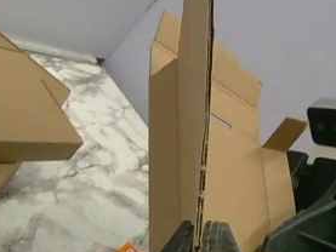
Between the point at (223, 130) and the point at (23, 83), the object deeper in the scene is the point at (23, 83).
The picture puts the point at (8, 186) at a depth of 53.8 cm.
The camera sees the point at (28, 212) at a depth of 52.8 cm.
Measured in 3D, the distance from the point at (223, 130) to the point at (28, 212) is 26.7 cm.
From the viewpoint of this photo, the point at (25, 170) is 57.7 cm away.
